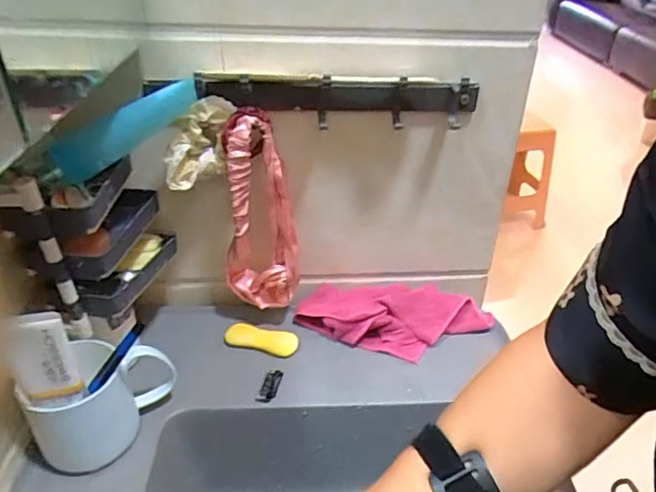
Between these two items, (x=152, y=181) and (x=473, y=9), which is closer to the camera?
(x=473, y=9)

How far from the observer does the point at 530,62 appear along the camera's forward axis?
543 millimetres

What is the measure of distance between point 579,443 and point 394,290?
0.345 metres

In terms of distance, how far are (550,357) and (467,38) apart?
34.4cm

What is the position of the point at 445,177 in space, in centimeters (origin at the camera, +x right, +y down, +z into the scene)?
(13.7, -7.9, 60.5)

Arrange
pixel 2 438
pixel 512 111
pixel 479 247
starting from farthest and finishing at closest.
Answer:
pixel 479 247 → pixel 512 111 → pixel 2 438

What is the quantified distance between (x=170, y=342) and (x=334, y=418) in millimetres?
210

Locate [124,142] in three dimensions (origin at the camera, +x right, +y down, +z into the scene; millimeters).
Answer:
(-198, -102, 536)

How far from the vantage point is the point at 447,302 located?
0.653 meters

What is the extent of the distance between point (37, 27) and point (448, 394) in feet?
1.809

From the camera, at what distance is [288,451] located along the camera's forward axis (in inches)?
23.05

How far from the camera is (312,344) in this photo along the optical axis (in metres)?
0.637

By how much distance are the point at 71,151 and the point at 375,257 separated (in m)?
0.354

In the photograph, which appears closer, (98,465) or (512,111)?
(98,465)

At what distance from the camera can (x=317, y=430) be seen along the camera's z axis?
0.578 metres

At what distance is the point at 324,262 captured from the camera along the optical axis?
0.670m

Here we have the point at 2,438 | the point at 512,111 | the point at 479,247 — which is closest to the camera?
the point at 2,438

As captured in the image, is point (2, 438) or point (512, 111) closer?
point (2, 438)

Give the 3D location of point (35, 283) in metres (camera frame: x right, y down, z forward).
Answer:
(-0.272, 0.035, 0.515)

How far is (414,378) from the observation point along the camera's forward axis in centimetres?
59.9

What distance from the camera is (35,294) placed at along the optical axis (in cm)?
52.0

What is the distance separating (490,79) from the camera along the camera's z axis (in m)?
0.539

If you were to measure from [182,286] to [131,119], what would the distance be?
24.1 cm
